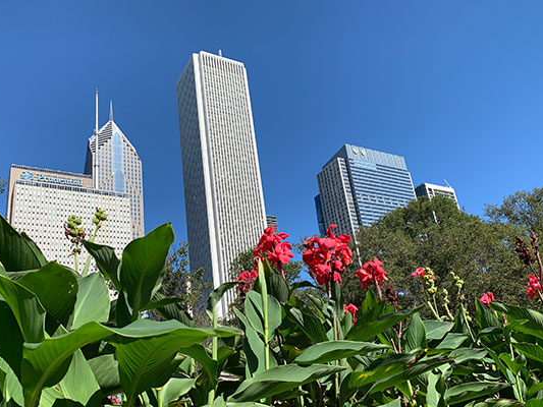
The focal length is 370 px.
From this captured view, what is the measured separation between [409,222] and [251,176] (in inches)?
1864

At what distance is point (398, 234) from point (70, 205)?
5460 centimetres

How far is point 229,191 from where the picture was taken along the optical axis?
63490mm

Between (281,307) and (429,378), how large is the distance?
0.52 metres

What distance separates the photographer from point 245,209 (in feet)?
209

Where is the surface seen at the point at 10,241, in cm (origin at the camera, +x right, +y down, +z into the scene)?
(-53, 8, 74)

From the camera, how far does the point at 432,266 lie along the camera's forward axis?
15.3 m

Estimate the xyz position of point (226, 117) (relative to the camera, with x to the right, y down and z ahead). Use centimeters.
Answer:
(-827, -1579, 6786)

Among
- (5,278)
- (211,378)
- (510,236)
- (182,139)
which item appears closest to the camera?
(5,278)

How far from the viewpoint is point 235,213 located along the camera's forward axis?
6278cm

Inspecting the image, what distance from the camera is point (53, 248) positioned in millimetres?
58801

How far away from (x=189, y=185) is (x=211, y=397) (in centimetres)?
7035

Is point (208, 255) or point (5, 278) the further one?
point (208, 255)

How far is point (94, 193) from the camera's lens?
55946 millimetres

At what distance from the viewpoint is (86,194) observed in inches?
2266

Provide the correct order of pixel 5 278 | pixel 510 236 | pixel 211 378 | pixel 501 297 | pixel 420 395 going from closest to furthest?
pixel 5 278
pixel 211 378
pixel 420 395
pixel 501 297
pixel 510 236

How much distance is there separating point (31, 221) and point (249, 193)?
118 ft

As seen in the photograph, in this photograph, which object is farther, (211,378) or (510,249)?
(510,249)

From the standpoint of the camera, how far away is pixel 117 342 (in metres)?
0.61

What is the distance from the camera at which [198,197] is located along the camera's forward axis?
218 ft

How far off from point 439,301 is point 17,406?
16086mm

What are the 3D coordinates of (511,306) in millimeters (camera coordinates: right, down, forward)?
(985, 424, 1565)

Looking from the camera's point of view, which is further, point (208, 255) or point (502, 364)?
point (208, 255)
